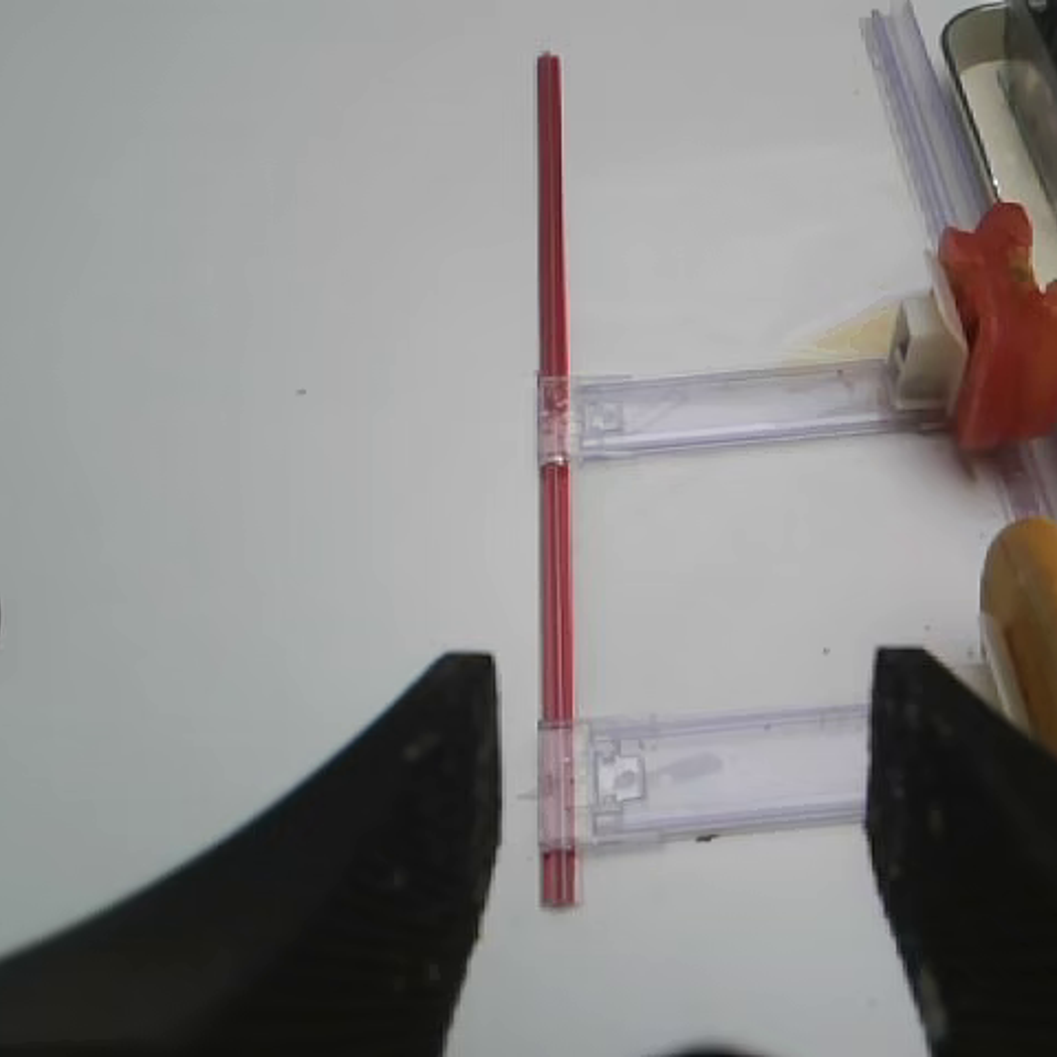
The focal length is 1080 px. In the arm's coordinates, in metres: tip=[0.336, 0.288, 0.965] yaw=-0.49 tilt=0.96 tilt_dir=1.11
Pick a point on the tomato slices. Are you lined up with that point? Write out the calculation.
Tomato slices: at (1003, 333)
Going straight down, the gripper lands at: (711, 1004)
Error right in the image ≈ 0.100 m
Error up in the image ≈ 0.186 m
Image right, in the arm's axes = (cos(yaw), sin(yaw)) = (cos(-0.49), sin(-0.49)) = (0.882, -0.471)
Image up, in the arm's axes = (-sin(yaw), cos(yaw)) = (0.471, 0.882)
Move = error right × image right + error up × image up = 0.100 × (0.882, -0.471) + 0.186 × (0.471, 0.882) = (0.176, 0.117) m
New position = tip + move = (0.336, 0.288) + (0.176, 0.117) = (0.512, 0.405) m
Distance to move = √(0.176² + 0.117²) = 0.211 m
Lined up (within 0.02 m)? 0.211 ≥ 0.02, so no
